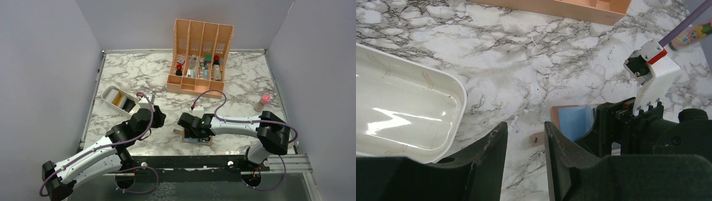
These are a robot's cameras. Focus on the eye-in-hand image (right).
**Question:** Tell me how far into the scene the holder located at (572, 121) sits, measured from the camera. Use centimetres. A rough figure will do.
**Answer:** 33

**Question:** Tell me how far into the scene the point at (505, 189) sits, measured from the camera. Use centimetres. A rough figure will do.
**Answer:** 28

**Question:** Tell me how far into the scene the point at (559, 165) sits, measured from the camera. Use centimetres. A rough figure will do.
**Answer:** 8

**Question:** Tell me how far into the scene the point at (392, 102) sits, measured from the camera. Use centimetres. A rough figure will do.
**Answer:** 25

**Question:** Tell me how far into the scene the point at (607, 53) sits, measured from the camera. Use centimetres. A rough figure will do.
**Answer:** 41

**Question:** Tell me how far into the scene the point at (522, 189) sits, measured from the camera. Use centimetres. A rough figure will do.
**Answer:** 29

